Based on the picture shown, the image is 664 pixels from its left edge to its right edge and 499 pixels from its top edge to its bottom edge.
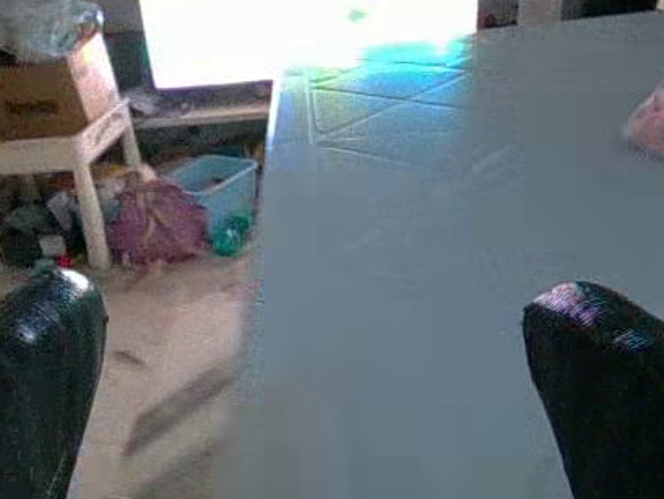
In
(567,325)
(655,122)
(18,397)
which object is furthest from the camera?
(655,122)

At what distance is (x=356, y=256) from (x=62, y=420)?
16.5cm

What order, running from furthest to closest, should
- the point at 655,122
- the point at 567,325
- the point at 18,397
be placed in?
the point at 655,122, the point at 567,325, the point at 18,397

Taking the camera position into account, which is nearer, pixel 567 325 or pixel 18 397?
pixel 18 397

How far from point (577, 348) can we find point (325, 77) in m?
0.49

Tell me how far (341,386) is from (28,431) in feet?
0.35

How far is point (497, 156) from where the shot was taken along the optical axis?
1.062 feet

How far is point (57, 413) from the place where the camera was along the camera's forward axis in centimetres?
7.8

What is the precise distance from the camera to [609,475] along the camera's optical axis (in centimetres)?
8.4

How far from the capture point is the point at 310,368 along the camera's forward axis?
0.586 feet

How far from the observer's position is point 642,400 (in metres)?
0.08

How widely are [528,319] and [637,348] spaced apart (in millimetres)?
30

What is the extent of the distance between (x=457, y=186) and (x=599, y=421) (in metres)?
0.22

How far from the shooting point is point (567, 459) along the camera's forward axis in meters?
0.10

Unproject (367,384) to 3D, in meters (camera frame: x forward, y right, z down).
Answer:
(0.171, 0.009, 0.035)

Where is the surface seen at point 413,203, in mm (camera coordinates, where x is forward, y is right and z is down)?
(280, 33, -19)

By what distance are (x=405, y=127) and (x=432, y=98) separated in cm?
7.1

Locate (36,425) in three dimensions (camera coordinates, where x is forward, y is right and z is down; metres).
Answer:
(0.072, -0.034, 0.020)

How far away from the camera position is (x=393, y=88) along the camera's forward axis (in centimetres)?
48.4

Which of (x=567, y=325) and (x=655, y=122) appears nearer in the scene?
(x=567, y=325)

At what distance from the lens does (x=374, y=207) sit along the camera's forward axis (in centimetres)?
28.0

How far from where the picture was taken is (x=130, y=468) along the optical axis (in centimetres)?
119.5
